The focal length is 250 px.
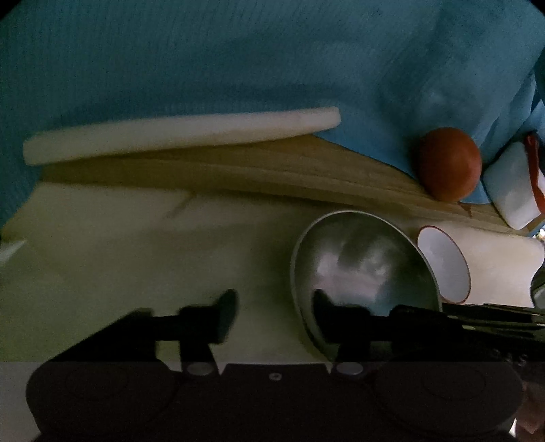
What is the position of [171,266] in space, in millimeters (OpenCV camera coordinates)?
(-73, 21, 169)

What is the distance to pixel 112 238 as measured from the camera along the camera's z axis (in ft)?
0.534

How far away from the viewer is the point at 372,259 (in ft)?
0.628

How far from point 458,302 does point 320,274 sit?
15.7 cm

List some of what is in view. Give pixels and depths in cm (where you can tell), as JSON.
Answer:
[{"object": "steel bowl", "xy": [364, 269], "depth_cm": 19.2}, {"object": "wooden board", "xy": [238, 173], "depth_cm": 16.7}, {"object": "white board", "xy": [177, 136], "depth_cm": 14.2}, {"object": "white container", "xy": [511, 190]}, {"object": "red tomato", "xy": [450, 163], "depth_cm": 18.9}]

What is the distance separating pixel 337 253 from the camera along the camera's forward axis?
18.9 cm

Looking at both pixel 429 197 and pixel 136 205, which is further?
pixel 429 197

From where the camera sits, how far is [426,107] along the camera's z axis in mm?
201

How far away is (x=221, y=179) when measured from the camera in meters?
0.168

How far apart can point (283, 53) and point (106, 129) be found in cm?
13.9

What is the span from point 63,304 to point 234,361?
0.127m

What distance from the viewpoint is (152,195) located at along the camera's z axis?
0.622 ft

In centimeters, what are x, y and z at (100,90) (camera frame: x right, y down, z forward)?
(-11.5, -9.6, 11.8)

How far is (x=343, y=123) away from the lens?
217mm

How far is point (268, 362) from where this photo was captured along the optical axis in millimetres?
156

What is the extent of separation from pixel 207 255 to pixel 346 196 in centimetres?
11.7

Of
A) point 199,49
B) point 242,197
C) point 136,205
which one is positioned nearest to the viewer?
point 199,49
